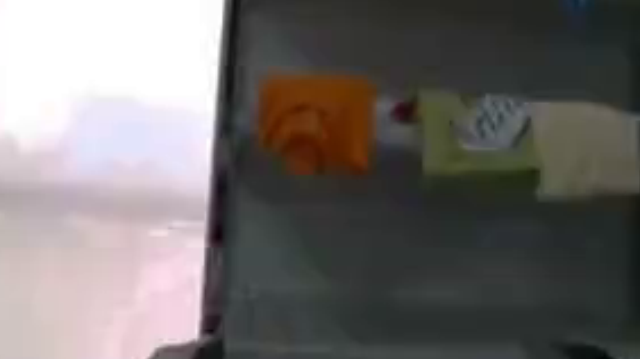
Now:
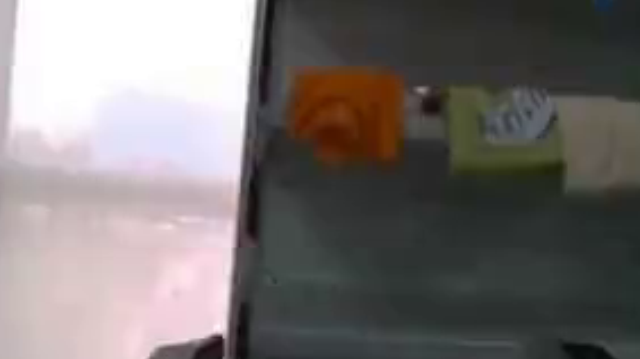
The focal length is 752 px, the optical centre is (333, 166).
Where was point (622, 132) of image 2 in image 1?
[597, 138]
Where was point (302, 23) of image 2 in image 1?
[270, 26]
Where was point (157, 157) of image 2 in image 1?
[125, 167]
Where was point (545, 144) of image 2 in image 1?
[519, 150]
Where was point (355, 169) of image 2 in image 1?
[327, 176]
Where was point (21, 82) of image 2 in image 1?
out of view
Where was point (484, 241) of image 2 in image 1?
[459, 248]
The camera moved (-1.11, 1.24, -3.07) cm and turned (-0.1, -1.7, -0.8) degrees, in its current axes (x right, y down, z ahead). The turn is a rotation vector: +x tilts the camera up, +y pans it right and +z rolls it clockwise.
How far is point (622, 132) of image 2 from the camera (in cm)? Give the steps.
Same point in image 1: (597, 138)
Lens distortion: small
With the camera's turn undone = (597, 138) rotated by (0.1, 1.7, 0.8) degrees = (623, 140)
Shift in y = 140 - 132 = 8 px, too small to triangulate
Estimated depth ≈ 125.8 cm
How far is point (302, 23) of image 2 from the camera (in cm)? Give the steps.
Same point in image 1: (270, 26)
Lens distortion: small
With the camera's turn undone = (270, 26) rotated by (0.1, 1.7, 0.8) degrees = (294, 24)
Shift in x = 294 - 302 = -8 px, too small to triangulate
Estimated depth ≈ 158.4 cm
